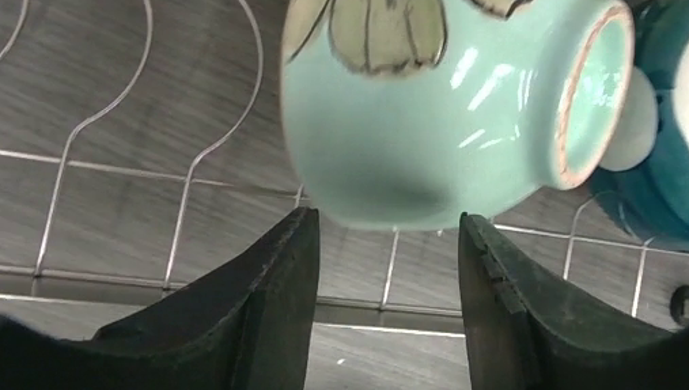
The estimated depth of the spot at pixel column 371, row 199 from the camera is 15.6 centimetres.
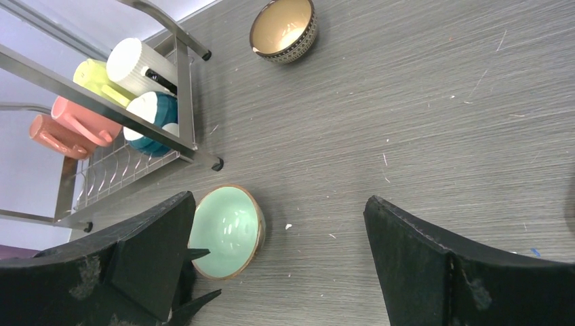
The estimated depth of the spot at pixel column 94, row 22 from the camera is 78.0 centimetres.
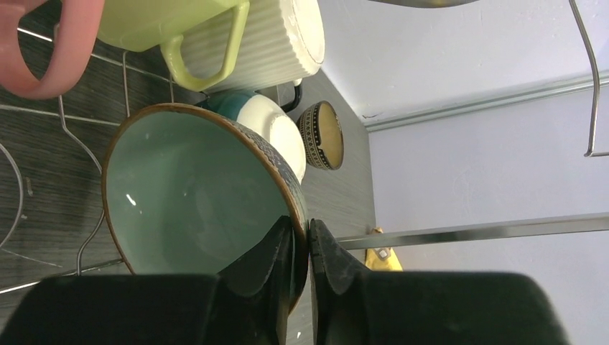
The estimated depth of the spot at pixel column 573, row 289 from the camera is 72.6 centimetres.
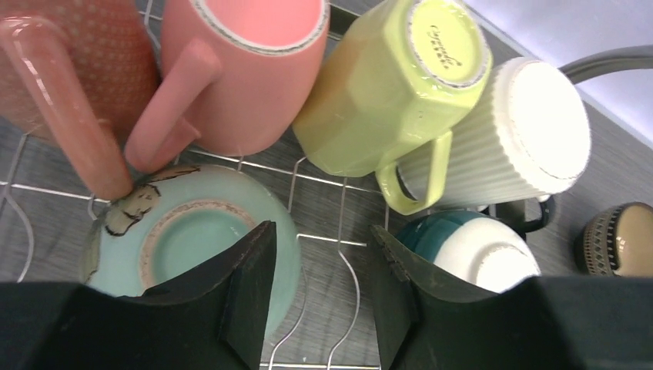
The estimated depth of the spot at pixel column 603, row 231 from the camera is 34.0 centimetres.
